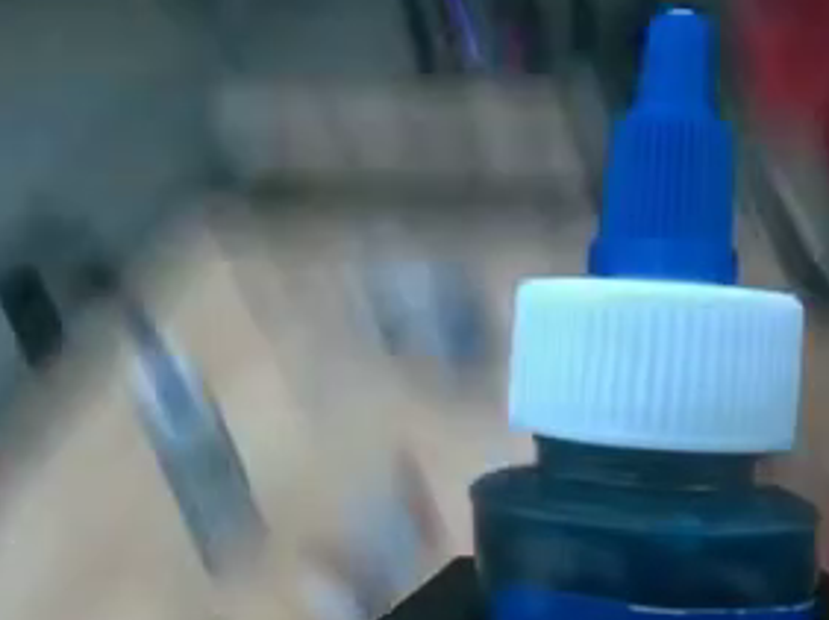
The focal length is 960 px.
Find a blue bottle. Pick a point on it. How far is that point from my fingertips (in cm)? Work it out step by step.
Where the fingertips would meet: at (626, 589), depth ≈ 11.0 cm
Blue bottle: at (645, 556), depth ≈ 7.5 cm
Forward = object depth - fingertip depth = 7.5 - 11.0 = -3.5 cm
Right of the fingertips ≈ -0.2 cm
Down from the fingertips ≈ -0.9 cm
Distance = sqrt(forward^2 + right^2 + down^2) = sqrt((-3.5)^2 + (-0.2)^2 + (-0.9)^2) = 3.6 cm
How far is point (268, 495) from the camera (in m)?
0.539
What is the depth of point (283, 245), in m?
0.787
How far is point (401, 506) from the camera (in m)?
0.524
